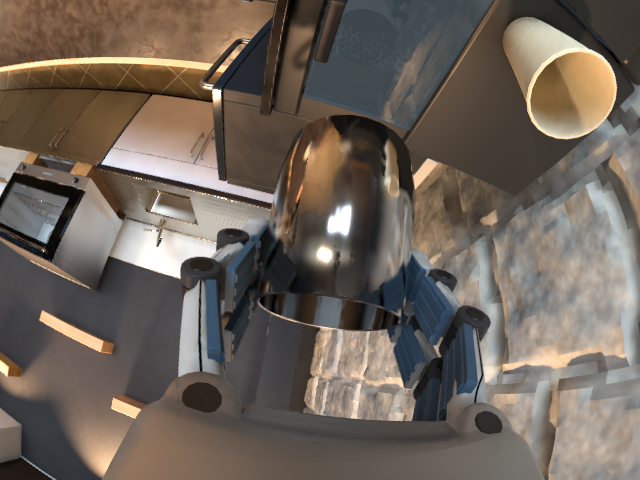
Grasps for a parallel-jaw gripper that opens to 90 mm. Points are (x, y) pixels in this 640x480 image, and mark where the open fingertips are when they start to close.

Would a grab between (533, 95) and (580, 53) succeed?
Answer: No

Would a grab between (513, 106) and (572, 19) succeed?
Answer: Yes

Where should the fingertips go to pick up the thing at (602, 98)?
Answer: [[517, 108], [595, 40]]

